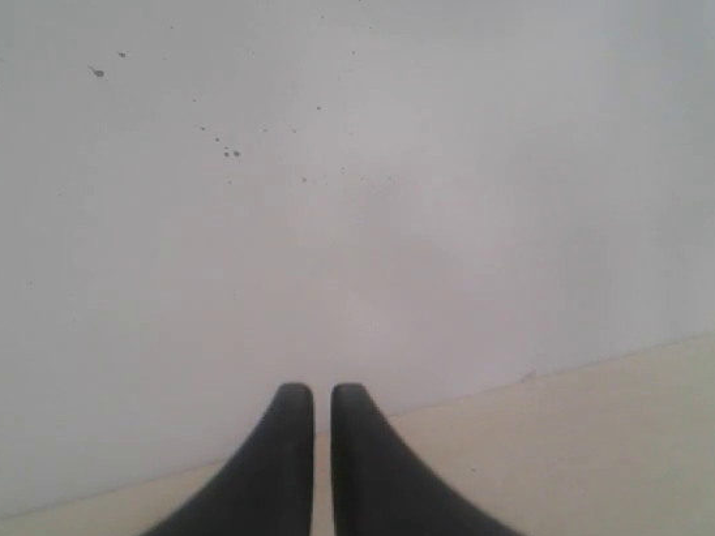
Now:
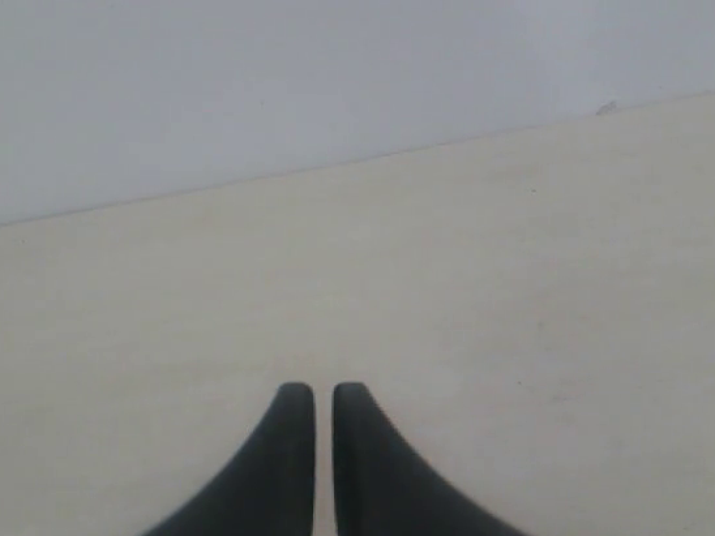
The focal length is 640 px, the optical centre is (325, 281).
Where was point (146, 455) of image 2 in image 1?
out of view
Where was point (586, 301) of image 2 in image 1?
out of view
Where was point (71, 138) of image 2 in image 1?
[21, 445]
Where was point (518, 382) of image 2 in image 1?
out of view
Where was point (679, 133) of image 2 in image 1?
[590, 406]
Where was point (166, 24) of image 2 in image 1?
[121, 337]
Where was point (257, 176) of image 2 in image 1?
[206, 465]
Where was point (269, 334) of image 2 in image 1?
out of view
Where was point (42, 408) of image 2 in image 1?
out of view
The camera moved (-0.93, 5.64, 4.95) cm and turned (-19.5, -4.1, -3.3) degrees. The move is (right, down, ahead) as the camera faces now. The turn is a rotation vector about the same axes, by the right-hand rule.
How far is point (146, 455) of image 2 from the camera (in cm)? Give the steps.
Match in image 1: out of view, so can't triangulate
Depth ≈ 37.3 cm
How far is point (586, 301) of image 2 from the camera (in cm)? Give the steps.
Match in image 1: out of view, so can't triangulate
Depth ≈ 42.3 cm
